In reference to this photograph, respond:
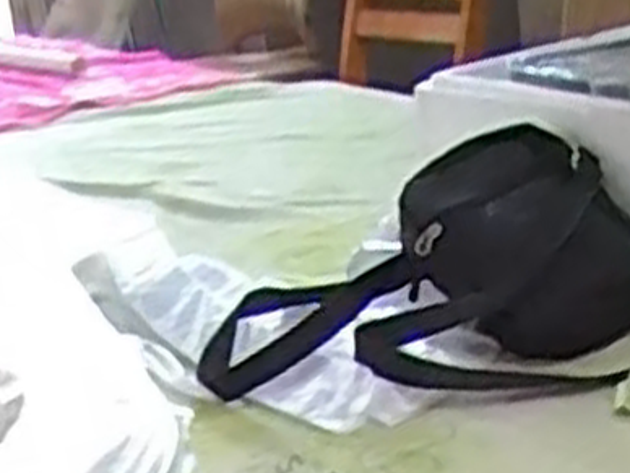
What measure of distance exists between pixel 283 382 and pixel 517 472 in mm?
210

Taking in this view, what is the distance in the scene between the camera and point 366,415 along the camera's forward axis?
0.85 metres

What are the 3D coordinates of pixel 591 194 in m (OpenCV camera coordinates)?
(0.213, -0.033, 0.955)

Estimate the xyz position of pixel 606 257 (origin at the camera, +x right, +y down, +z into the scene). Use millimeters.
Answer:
(217, 16, 924)

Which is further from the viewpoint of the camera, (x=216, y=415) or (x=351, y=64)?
(x=351, y=64)

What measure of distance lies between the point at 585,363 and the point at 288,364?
21.1cm

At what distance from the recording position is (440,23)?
8.155 feet

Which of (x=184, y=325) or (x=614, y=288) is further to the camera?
(x=184, y=325)

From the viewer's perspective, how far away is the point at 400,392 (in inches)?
33.58

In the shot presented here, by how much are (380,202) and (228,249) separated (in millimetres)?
164

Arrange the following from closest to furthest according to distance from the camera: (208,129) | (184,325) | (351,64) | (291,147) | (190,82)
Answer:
(184,325) < (291,147) < (208,129) < (190,82) < (351,64)

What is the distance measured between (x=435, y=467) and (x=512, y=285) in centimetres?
18.2

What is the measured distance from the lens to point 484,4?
8.245 ft

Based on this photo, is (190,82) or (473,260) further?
(190,82)

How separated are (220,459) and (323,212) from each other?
0.51 meters

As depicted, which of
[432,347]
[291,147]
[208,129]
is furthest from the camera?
[208,129]

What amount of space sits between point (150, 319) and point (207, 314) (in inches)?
1.90

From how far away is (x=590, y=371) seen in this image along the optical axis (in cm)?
85.4

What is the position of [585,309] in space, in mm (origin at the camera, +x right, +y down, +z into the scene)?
(201, 54, 921)

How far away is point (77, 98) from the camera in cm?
192.7

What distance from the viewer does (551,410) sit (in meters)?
0.82

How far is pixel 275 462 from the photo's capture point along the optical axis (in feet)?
2.68

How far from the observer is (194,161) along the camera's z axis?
1579 mm
